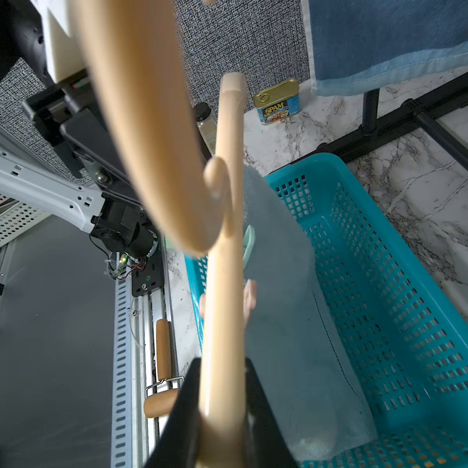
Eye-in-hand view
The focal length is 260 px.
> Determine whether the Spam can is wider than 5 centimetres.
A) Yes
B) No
A) Yes
